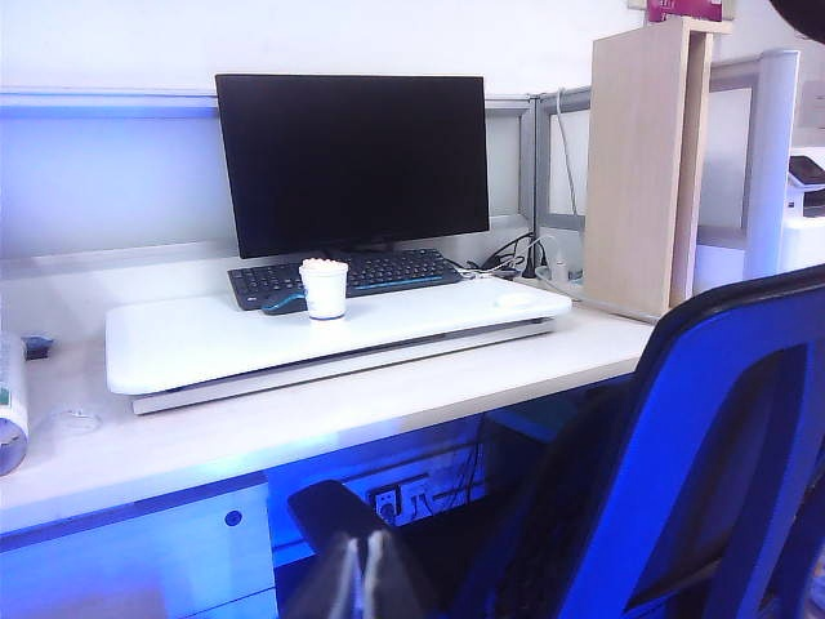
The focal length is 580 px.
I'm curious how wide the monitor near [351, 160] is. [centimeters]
34.0 cm
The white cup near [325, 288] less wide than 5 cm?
no
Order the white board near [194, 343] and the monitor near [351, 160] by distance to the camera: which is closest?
the white board
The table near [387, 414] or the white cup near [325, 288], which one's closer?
the table
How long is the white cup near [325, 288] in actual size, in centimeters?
9.9 cm
